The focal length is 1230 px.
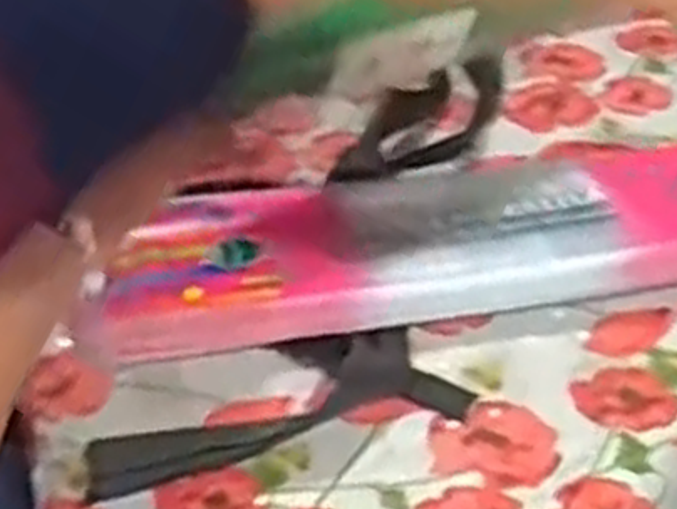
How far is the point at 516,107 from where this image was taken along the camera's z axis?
0.685m

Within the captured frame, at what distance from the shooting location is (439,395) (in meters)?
0.509

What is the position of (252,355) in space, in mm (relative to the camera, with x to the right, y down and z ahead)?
(-37, 43, 522)

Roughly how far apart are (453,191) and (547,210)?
0.047 metres

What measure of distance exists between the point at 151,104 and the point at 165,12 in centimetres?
2.4

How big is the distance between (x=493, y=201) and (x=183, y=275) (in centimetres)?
15.5

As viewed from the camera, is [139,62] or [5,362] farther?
[5,362]

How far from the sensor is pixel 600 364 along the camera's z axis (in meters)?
0.524

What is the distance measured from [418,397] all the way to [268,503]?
0.081 m

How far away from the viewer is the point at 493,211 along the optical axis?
584 mm

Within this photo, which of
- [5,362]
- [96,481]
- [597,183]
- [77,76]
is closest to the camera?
[77,76]

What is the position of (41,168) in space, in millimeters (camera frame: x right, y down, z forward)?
(-71, -21, 292)

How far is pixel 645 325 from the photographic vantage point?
0.545 m

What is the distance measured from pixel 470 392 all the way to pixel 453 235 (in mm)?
86

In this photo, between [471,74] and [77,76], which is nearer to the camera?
[77,76]

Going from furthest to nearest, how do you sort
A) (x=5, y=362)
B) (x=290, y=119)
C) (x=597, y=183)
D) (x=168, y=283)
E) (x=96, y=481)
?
(x=290, y=119) > (x=597, y=183) > (x=168, y=283) > (x=96, y=481) > (x=5, y=362)

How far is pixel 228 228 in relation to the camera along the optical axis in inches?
21.97

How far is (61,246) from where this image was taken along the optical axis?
385 millimetres

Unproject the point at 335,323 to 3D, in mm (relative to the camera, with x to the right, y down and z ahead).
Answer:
(-1, 30, 533)

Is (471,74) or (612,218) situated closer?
(612,218)

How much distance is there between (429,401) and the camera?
0.505 metres

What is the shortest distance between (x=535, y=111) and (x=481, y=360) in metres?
0.206

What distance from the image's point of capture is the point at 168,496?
465 millimetres
